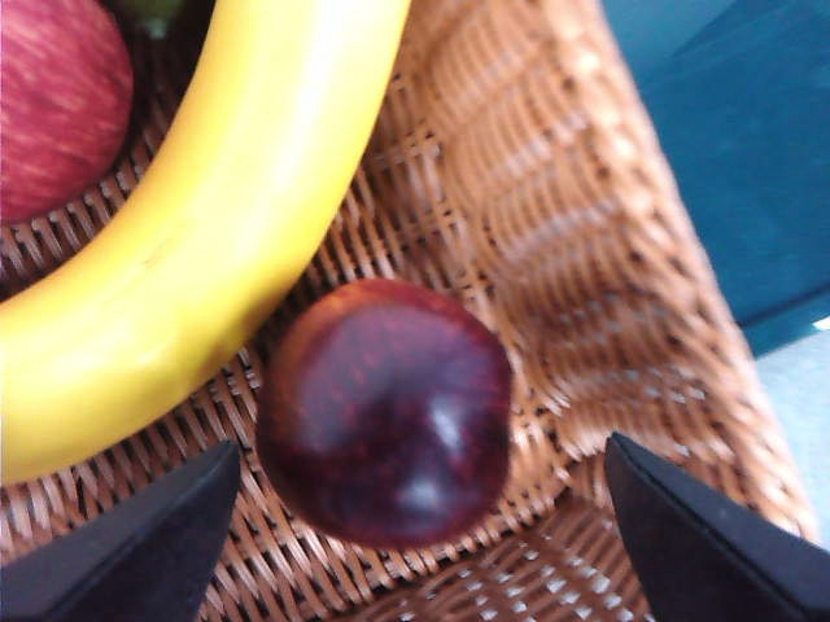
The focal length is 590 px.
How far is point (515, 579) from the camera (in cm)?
16.1
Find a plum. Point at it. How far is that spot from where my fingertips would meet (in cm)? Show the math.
Where the fingertips would meet: pixel (429, 453), depth ≈ 12.3 cm
Plum: pixel (387, 410), depth ≈ 11.4 cm
Forward = object depth − fingertip depth = 11.4 − 12.3 = -0.9 cm
Right of the fingertips ≈ -0.8 cm
Down from the fingertips ≈ -1.0 cm
Distance = √(forward² + right² + down²) = √((-0.9)² + (-0.8)² + (-1.0)²) = 1.6 cm
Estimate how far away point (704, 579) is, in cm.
8.6
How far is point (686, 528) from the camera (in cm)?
9.0
